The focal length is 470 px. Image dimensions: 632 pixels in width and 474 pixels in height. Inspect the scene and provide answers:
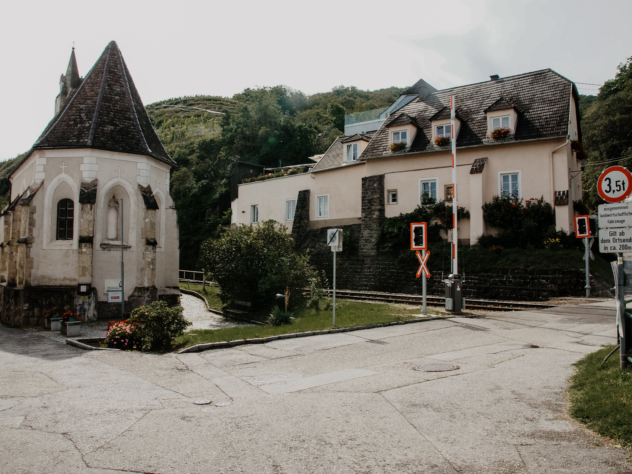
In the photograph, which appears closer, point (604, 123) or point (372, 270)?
point (372, 270)

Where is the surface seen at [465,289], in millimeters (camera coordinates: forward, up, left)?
(22006, -2438, -6889)

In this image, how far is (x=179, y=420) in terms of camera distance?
5749 mm

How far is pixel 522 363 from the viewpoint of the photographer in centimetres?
850

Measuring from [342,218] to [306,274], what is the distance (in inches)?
466

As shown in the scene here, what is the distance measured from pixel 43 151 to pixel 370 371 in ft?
58.8

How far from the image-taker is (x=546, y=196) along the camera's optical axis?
22.8m

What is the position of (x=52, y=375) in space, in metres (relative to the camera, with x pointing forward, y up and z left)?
(8.78, -2.60, 4.95)

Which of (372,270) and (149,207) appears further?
(372,270)

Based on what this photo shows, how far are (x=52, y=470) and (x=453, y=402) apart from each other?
4684 millimetres

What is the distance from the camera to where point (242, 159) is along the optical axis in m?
52.5

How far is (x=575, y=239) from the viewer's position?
72.2ft

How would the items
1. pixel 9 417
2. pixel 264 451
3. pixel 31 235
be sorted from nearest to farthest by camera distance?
pixel 264 451
pixel 9 417
pixel 31 235

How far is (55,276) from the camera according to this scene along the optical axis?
1908 cm

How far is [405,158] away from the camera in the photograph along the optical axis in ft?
88.8

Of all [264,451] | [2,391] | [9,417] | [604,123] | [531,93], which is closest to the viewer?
[264,451]

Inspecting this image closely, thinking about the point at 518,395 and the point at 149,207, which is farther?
the point at 149,207

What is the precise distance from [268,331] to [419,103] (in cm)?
2123

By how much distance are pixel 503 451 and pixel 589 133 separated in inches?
2174

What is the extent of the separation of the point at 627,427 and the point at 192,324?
14894 millimetres

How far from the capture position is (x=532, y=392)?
21.9 feet

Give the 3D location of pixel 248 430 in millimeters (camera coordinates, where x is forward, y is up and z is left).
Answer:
(5328, -2186, 759)

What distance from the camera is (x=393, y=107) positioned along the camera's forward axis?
40.8 meters
